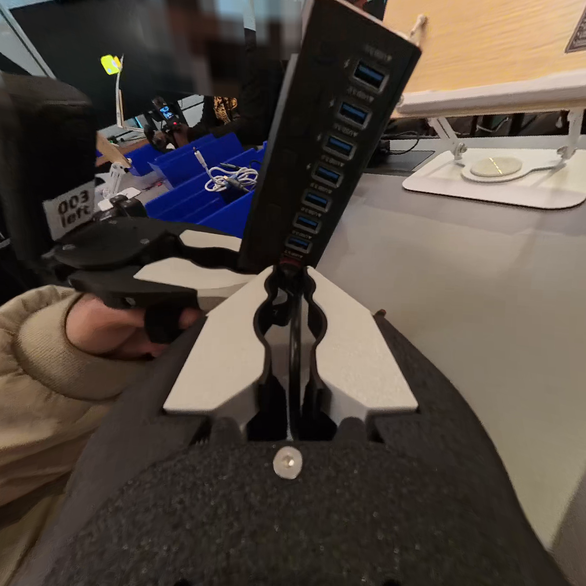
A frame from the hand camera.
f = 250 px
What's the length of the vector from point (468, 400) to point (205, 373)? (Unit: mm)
about 197 millimetres

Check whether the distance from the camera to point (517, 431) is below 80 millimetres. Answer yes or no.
no

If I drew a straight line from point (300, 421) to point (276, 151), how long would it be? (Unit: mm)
about 195 millimetres

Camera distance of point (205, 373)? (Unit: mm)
about 73 millimetres

